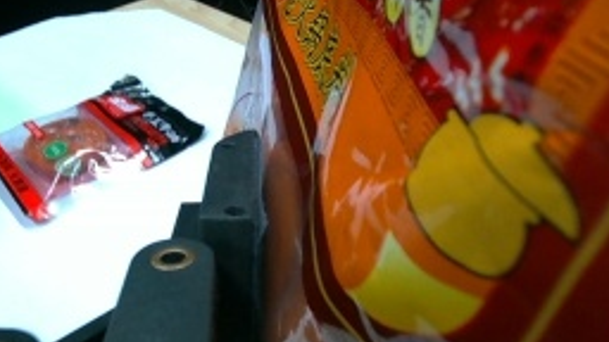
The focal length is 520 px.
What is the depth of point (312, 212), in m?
0.08
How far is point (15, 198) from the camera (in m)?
0.36
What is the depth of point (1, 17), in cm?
123.5
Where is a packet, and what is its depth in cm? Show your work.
Position in the image: (120, 131)
Edges: (6, 184), (165, 103)
Size in pixels = sqrt((165 - 6)^2 + (184 - 103)^2) = 178 px
Physical size: about 14.5 cm
Depth = focal length * physical size / size in pixels = 520 * 14.5 / 178 = 42.4 cm
